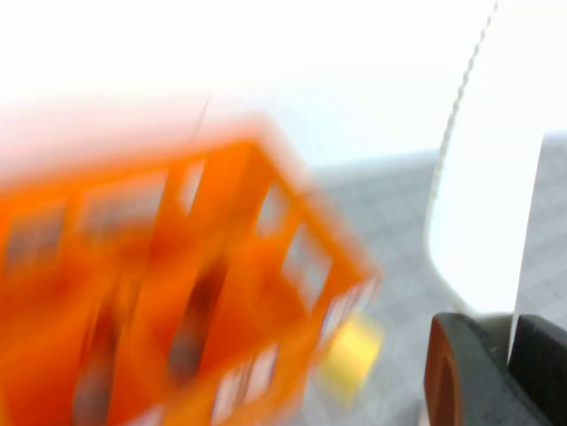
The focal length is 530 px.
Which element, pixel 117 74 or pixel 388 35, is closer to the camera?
pixel 117 74

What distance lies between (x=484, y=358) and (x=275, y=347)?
20.8cm

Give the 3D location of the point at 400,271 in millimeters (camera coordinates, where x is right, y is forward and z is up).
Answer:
(123, 543, -51)

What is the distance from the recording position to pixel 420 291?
53.3 cm

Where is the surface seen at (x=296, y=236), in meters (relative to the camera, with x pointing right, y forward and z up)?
(0.012, 0.379, -0.011)

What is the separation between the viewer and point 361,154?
567mm

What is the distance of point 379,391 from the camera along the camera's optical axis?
44.3 centimetres

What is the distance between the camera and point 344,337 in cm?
42.1

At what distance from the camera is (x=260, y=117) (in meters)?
0.445

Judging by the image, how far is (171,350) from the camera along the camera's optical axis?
36.5 centimetres

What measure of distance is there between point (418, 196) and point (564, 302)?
7.60 inches

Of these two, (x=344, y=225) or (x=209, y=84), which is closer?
(x=209, y=84)

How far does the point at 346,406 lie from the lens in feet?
1.393

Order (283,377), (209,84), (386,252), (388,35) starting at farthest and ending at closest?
(386,252) > (388,35) > (209,84) > (283,377)

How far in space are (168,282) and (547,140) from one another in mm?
681

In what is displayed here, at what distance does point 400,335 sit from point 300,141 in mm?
200

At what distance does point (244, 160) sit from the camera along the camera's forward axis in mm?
389

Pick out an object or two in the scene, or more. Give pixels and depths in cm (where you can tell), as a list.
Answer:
- blurred holder (177, 294): 34.5 cm
- white knife (497, 203)
